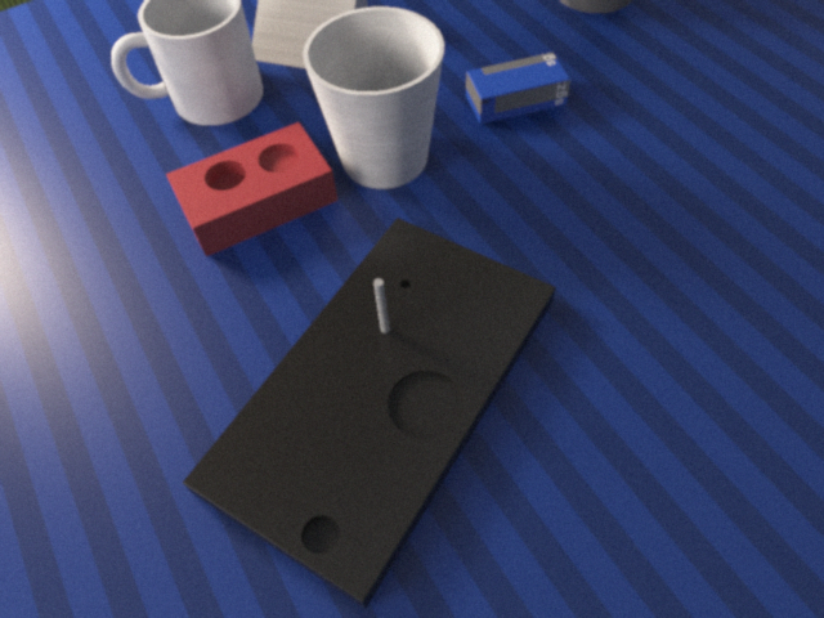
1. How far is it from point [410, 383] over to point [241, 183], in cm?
18.8
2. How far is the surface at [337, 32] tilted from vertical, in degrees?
8
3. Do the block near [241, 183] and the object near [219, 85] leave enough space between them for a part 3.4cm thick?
yes
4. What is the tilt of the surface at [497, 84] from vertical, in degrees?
90
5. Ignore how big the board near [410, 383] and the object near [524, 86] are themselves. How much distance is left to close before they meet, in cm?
12.3
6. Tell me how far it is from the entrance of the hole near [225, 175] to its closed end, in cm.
1.3
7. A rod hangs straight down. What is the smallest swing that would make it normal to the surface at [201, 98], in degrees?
89
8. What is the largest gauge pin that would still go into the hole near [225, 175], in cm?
2.9
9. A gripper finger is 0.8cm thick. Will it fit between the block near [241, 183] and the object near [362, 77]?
yes
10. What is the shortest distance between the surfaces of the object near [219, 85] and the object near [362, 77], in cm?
8.0
